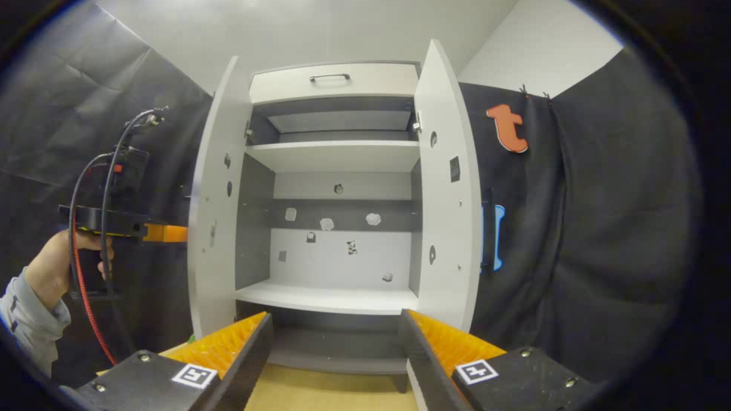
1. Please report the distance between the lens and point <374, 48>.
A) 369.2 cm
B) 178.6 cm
B
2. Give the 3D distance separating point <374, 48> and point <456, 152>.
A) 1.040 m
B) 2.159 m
B
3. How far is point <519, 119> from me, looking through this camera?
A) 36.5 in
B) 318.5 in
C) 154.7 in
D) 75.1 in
A
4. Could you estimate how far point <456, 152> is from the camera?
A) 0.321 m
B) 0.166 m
A
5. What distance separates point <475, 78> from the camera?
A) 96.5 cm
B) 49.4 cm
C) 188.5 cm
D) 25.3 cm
C
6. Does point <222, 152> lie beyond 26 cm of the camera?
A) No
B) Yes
B
